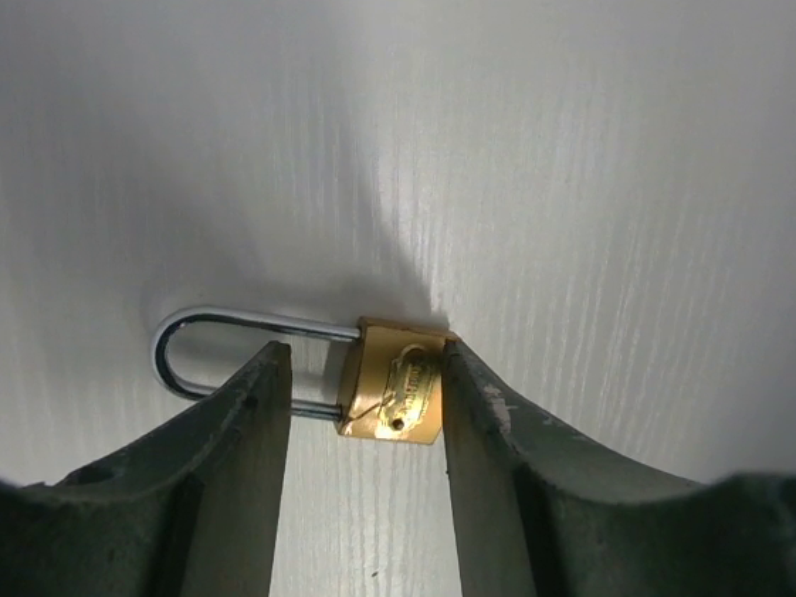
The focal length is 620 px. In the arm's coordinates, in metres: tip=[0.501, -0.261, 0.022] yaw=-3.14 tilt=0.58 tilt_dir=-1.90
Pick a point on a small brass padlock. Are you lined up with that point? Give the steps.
Small brass padlock: pixel (390, 393)
Spot straight below the gripper: (364, 350)
Error right in the image ≈ 0.007 m
Error up in the image ≈ -0.012 m
Image right, in the arm's axes = (cos(yaw), sin(yaw)) = (cos(-3.14), sin(-3.14)) = (-1.000, -0.002)
Image up, in the arm's axes = (-sin(yaw), cos(yaw)) = (0.002, -1.000)
Move = error right × image right + error up × image up = 0.007 × (-1.000, -0.002) + (-0.012) × (0.002, -1.000) = (-0.007, 0.012) m
Goal = tip + move = (0.501, -0.261) + (-0.007, 0.012) = (0.494, -0.249) m
Distance to move = √((-0.007)² + 0.012²) = 0.014 m
Lined up (within 0.02 m)? 0.014 < 0.02, so yes
